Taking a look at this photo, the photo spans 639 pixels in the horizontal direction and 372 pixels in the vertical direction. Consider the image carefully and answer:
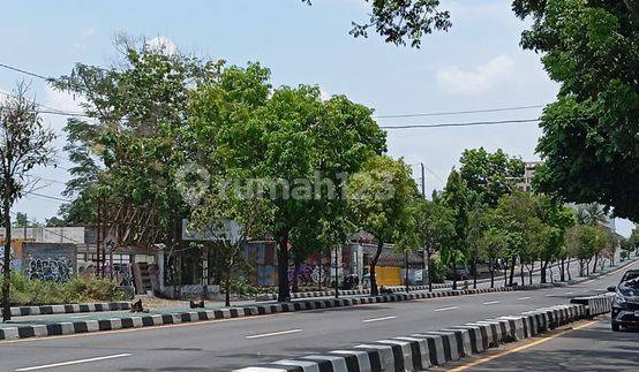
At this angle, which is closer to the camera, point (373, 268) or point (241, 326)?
point (241, 326)

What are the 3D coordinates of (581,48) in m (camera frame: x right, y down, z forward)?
(4.76, -2.50, 15.97)

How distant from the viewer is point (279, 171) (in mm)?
31451

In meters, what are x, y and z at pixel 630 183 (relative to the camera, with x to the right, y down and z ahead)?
(11.98, -0.09, 33.97)

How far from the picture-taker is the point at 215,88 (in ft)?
123

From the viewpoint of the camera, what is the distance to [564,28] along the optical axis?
16.4 meters

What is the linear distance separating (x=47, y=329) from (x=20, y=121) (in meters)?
5.05

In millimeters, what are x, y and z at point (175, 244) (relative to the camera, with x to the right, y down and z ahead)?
(-6836, 2801, 41074)

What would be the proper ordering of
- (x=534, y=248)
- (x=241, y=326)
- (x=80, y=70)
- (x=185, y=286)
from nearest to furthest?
(x=241, y=326)
(x=185, y=286)
(x=80, y=70)
(x=534, y=248)

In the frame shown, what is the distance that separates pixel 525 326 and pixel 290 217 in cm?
1440

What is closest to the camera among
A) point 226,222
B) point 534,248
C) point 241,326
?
point 241,326

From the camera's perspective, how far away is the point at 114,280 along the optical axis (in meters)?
34.9

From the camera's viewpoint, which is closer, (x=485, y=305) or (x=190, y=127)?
(x=485, y=305)

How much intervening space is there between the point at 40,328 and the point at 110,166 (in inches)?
973

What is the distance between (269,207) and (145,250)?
11.4 meters

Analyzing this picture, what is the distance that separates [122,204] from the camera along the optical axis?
139 feet

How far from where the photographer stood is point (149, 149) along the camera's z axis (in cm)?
4161

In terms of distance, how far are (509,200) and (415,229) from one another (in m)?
20.9

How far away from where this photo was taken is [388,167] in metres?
44.1

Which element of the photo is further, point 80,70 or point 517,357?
point 80,70

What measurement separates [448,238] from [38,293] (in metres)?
35.0

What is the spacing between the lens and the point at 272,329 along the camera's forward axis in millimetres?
20802

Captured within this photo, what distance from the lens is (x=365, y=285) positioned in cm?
6231
